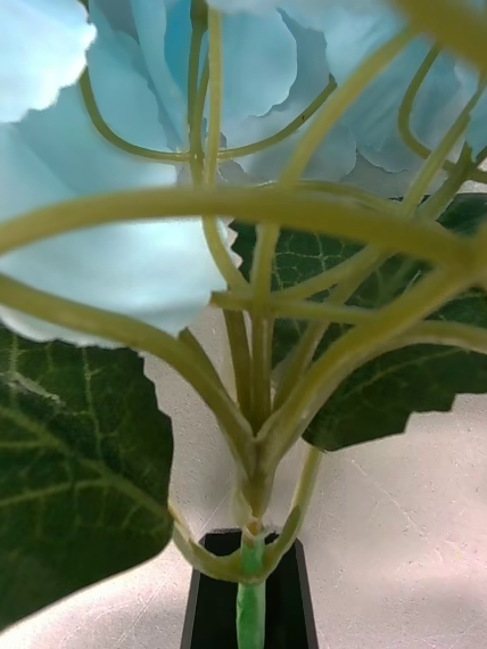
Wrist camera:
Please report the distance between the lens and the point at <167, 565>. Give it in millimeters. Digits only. 100
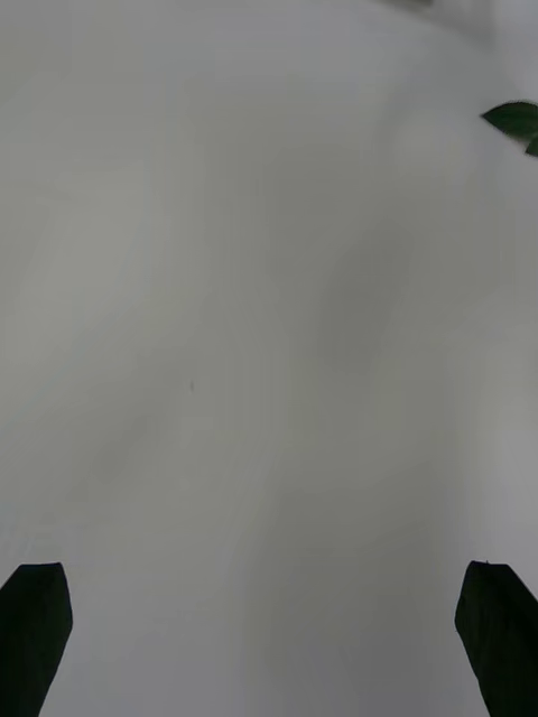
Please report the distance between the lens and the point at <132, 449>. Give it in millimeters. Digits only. 262
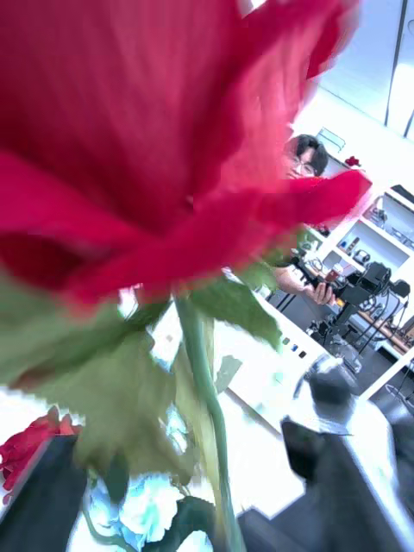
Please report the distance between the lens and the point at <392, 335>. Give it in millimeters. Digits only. 2592
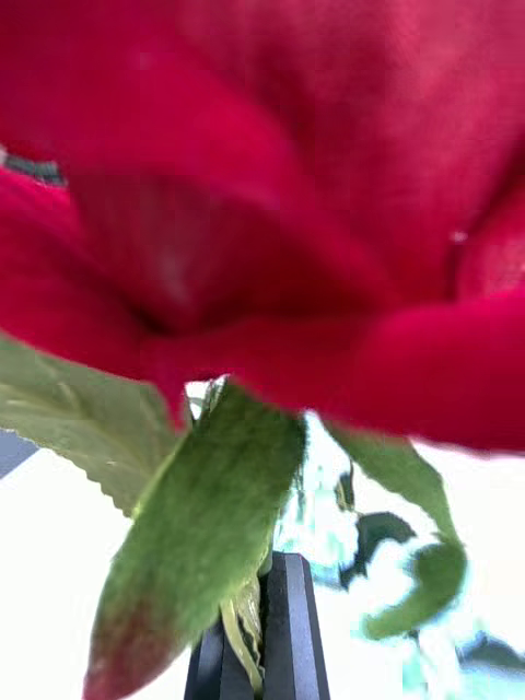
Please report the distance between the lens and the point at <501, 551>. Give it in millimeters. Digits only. 479
